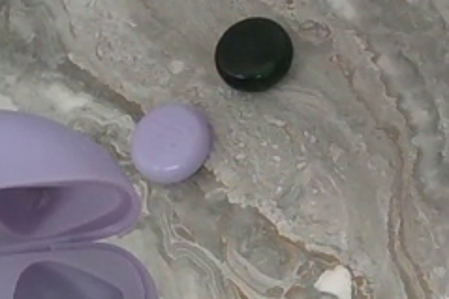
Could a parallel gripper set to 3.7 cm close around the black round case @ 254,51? No
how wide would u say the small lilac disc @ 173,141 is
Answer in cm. It measures about 5.0 cm.
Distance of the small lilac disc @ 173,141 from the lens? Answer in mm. I'd estimate 437 mm.
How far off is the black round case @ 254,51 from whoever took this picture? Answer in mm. Somewhere near 449 mm.
